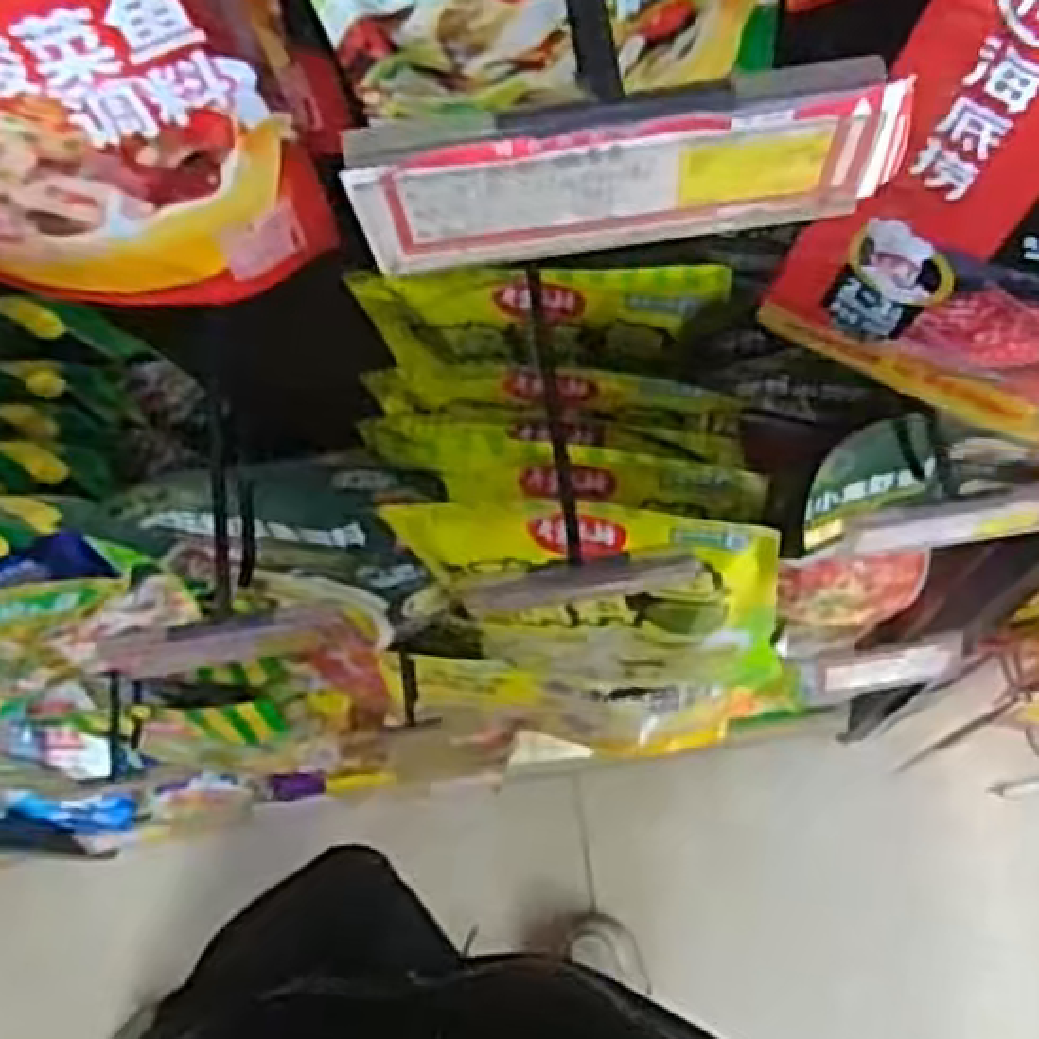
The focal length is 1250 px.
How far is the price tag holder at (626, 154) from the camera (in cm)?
24.6
